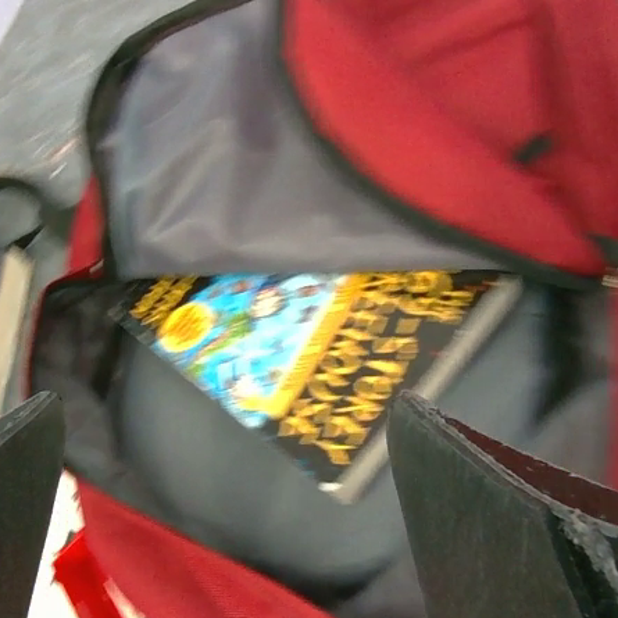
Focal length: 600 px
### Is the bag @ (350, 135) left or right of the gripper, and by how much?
right: 5.5 cm

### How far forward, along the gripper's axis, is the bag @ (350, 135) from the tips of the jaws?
16.0 cm

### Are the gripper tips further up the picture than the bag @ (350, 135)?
no

